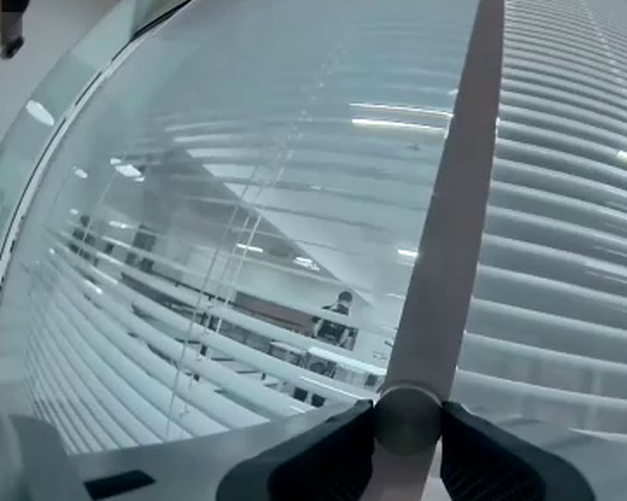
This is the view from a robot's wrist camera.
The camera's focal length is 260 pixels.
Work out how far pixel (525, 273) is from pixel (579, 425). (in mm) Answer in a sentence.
The Euclidean distance from pixel (525, 273) to pixel (579, 425) measures 90mm.
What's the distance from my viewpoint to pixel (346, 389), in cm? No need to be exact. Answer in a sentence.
The range from the camera to pixel (346, 389) is 13cm.
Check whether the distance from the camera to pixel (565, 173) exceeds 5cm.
Yes
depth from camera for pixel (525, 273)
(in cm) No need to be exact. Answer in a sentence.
Looking through the camera, pixel (525, 273) is about 11cm away.
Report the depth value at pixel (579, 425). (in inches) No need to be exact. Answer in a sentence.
In this image, the depth of pixel (579, 425) is roughly 3in.
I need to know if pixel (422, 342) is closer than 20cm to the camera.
Yes
